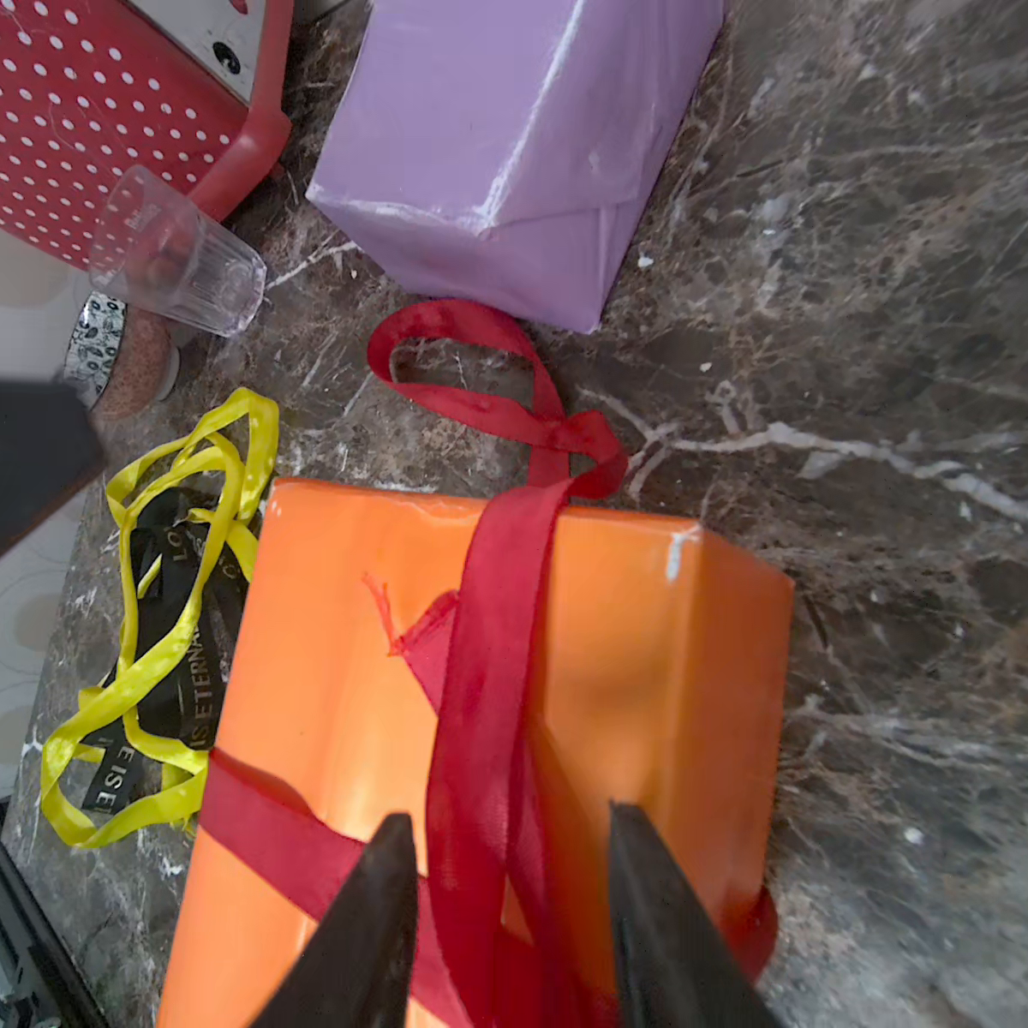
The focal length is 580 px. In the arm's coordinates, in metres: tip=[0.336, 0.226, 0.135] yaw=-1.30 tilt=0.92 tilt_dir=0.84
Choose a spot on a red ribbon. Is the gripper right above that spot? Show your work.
Red ribbon: pixel (491, 675)
Where the gripper would land: (560, 821)
Offset right in the image ≈ -0.011 m
Offset up in the image ≈ 0.024 m
Image right, in the arm's axes = (cos(yaw), sin(yaw)) = (cos(-1.30), sin(-1.30)) = (0.267, -0.964)
Image up, in the arm's axes = (-sin(yaw), cos(yaw)) = (0.964, 0.267)
Move = offset right × image right + offset up × image up = -0.011 × (0.267, -0.964) + 0.024 × (0.964, 0.267) = (0.020, 0.017) m
Target = tip + move = (0.336, 0.226) + (0.020, 0.017) = (0.356, 0.243) m
Distance to move = √(0.020² + 0.017²) = 0.026 m
Lined up (within 0.02 m)? 0.026 ≥ 0.02, so no
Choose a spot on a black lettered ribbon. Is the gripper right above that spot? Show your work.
Black lettered ribbon: pixel (188, 668)
Where the gripper would land: (560, 821)
Offset right in the image ≈ -0.329 m
Offset up in the image ≈ 0.029 m
Image right, in the arm's axes = (cos(yaw), sin(yaw)) = (cos(-1.30), sin(-1.30)) = (0.267, -0.964)
Image up, in the arm's axes = (-sin(yaw), cos(yaw)) = (0.964, 0.267)
Move = offset right × image right + offset up × image up = -0.329 × (0.267, -0.964) + 0.029 × (0.964, 0.267) = (-0.060, 0.325) m
Target = tip + move = (0.336, 0.226) + (-0.060, 0.325) = (0.276, 0.551) m
Distance to move = √((-0.060)² + 0.325²) = 0.330 m
Lined up (within 0.02 m)? 0.330 ≥ 0.02, so no
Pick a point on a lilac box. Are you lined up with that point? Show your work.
Lilac box: pixel (511, 132)
Where the gripper would land: (560, 821)
Offset right in the image ≈ -0.032 m
Offset up in the image ≈ 0.192 m
Image right, in the arm's axes = (cos(yaw), sin(yaw)) = (cos(-1.30), sin(-1.30)) = (0.267, -0.964)
Image up, in the arm's axes = (-sin(yaw), cos(yaw)) = (0.964, 0.267)
Move = offset right × image right + offset up × image up = -0.032 × (0.267, -0.964) + 0.192 × (0.964, 0.267) = (0.177, 0.082) m
Target = tip + move = (0.336, 0.226) + (0.177, 0.082) = (0.513, 0.308) m
Distance to move = √(0.177² + 0.082²) = 0.195 m
Lined up (within 0.02 m)? 0.195 ≥ 0.02, so no
